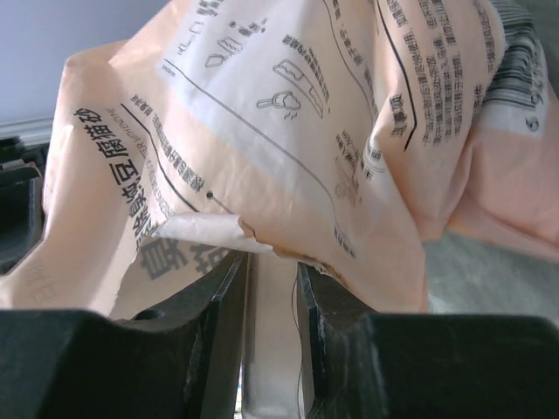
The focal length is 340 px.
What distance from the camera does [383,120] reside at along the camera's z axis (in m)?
0.105

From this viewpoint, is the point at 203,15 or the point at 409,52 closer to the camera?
the point at 409,52

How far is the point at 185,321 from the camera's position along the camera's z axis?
6.4 centimetres

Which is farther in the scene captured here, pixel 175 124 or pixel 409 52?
pixel 175 124

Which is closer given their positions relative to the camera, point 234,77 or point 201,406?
point 201,406

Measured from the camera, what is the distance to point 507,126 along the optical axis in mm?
116

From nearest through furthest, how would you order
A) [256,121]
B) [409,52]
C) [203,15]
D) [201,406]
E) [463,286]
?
1. [201,406]
2. [409,52]
3. [256,121]
4. [203,15]
5. [463,286]

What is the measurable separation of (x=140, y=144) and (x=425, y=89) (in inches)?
5.12

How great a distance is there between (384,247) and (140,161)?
11.8 cm

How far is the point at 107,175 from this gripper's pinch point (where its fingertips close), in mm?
82

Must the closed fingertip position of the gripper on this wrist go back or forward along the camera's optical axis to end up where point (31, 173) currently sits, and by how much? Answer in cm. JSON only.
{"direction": "forward", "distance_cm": 3.8}

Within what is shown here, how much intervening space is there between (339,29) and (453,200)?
78mm

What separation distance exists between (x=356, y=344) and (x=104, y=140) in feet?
0.530

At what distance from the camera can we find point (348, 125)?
5.26 inches

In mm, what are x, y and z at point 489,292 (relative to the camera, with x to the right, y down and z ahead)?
(118, 49, 196)

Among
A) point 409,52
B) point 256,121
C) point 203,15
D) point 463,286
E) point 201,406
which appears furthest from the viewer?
point 463,286

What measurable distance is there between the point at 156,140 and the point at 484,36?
132 millimetres

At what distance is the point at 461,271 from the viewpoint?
214 mm

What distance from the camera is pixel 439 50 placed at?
0.341 ft

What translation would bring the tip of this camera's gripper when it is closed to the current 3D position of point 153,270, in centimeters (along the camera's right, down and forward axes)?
(-5.9, 1.2, 1.8)

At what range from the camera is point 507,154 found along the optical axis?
12.0 centimetres

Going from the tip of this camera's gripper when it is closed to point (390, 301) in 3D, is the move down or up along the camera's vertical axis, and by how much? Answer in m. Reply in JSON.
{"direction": "down", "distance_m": 0.018}

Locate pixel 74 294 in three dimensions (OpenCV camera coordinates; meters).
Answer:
(-0.080, 0.033, 0.129)

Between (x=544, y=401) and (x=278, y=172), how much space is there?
0.100 meters

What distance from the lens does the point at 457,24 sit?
0.106 metres

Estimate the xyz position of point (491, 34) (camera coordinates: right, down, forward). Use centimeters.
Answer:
(6.6, -5.5, 10.8)

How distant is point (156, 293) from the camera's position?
0.546 feet
